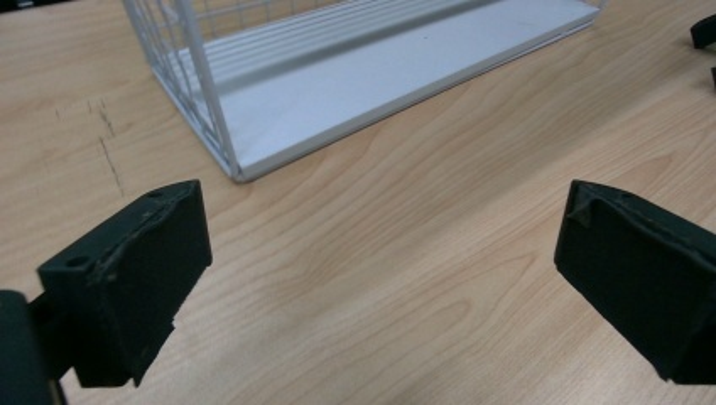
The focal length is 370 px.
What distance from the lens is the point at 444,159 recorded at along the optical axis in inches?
9.52

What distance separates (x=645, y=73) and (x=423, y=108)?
220mm

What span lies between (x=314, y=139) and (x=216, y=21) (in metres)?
0.219

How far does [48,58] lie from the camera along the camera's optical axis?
1.020 feet

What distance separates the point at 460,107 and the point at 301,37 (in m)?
0.147

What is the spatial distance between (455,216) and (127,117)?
0.784 ft

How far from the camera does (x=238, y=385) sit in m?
0.151

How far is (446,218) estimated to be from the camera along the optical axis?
8.27 inches

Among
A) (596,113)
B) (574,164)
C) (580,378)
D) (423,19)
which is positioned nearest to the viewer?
(580,378)

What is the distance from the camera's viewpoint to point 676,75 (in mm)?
326

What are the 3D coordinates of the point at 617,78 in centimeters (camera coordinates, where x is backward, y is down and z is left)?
(-31.9, -10.9, -22.7)

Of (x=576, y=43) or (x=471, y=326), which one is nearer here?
(x=471, y=326)

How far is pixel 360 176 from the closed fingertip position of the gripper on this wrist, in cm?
12.0

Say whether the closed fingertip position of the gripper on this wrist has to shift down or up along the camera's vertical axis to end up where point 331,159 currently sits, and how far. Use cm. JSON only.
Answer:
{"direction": "up", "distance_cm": 3.0}

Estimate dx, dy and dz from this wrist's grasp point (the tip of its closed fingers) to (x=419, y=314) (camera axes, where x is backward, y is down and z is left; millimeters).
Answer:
(-61, 51, -19)

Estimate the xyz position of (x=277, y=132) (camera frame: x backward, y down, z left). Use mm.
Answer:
(-236, -45, 52)

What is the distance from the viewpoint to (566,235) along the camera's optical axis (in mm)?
84

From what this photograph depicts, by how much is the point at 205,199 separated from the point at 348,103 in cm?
11.5

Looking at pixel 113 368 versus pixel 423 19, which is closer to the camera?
pixel 113 368

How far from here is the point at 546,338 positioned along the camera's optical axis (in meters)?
0.167

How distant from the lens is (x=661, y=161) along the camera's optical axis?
0.248 m

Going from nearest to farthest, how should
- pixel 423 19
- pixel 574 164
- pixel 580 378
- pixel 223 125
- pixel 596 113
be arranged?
pixel 580 378 < pixel 223 125 < pixel 574 164 < pixel 596 113 < pixel 423 19

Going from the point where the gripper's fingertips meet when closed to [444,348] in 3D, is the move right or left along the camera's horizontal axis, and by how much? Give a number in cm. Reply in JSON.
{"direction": "right", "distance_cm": 2.9}

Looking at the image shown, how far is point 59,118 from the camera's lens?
259 mm

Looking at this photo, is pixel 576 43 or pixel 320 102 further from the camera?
pixel 576 43

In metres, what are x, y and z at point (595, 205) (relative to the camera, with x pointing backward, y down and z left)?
(-0.075, 0.000, -0.049)

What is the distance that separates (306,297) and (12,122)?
9.96 inches
